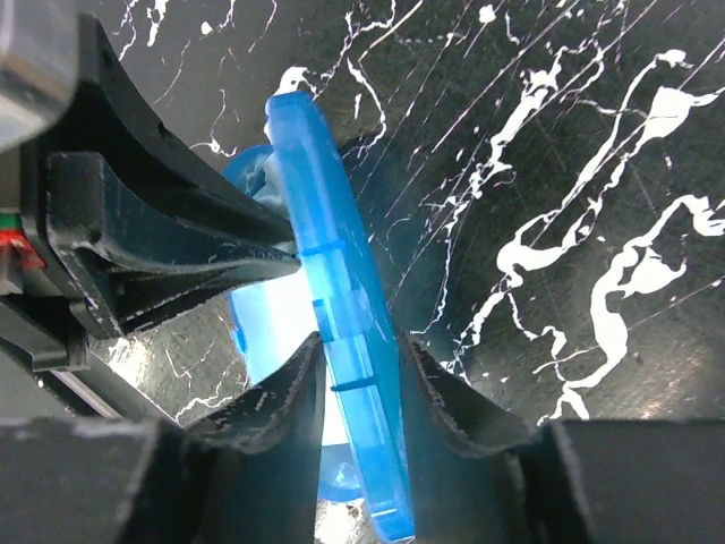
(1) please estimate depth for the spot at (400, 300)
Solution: Somewhere near 0.206m.
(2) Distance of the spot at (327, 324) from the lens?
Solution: 0.131m.
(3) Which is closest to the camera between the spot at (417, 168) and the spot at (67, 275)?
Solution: The spot at (67, 275), by the look of it.
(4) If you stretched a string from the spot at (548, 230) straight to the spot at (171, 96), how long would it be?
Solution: That's roughly 0.198m.
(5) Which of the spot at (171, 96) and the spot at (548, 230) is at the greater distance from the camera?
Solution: The spot at (171, 96) is the farther one.
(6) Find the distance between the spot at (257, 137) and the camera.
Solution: It's roughly 0.218m from the lens.
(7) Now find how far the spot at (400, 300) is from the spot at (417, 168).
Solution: The distance is about 0.060m.
